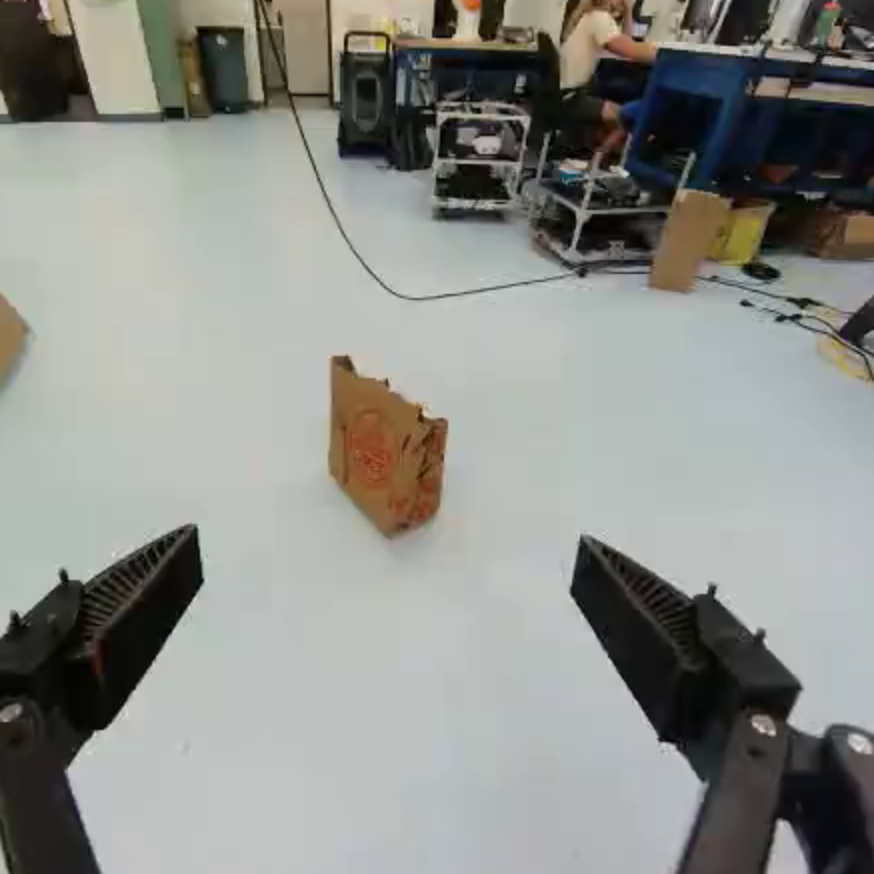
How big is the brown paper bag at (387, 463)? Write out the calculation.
True size ≈ 39.3 cm
Endpoints: (387, 380), (387, 534)
Size in the image = 534 - 380 = 154 px
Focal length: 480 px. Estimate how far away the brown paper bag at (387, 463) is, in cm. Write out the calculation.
Depth = focal length * true size / size in the image = 480 * 39.3 / 154 = 122.5 cm
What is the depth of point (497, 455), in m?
1.505
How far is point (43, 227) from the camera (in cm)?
301.6
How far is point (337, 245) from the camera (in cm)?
285.8
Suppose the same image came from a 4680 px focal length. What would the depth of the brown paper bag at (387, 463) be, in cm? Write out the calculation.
Depth = focal length * true size / size in the image = 4680 * 39.3 / 154 = 1194.3 cm
